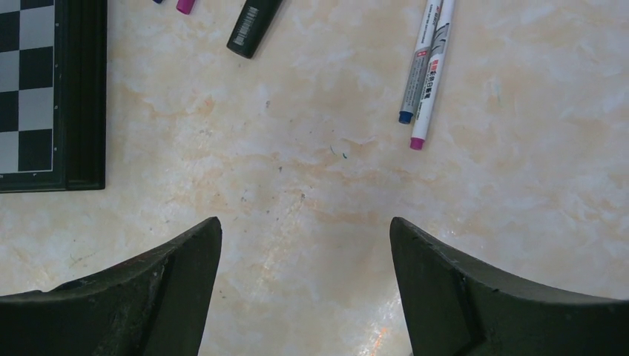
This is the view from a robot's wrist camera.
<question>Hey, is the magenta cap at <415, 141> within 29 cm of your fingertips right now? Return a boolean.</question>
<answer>True</answer>
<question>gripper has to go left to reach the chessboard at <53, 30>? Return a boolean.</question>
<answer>True</answer>
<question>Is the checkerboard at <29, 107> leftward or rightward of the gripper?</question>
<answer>Left</answer>
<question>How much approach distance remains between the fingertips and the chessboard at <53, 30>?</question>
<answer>19.4 cm</answer>
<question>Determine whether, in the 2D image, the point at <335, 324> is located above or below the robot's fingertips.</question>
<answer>Below</answer>
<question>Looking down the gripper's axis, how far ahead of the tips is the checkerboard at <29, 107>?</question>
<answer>14.4 cm</answer>
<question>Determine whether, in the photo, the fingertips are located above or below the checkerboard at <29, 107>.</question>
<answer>Below</answer>
